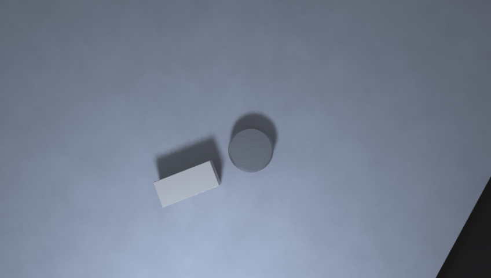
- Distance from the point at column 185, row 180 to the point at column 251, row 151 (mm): 132 millimetres
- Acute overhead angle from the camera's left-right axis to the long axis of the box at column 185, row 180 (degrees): 21°
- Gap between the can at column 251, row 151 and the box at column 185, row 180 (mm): 34 millimetres
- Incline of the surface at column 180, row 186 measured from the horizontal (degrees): 0°
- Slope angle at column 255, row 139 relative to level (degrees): 0°
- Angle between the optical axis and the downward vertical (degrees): 3°
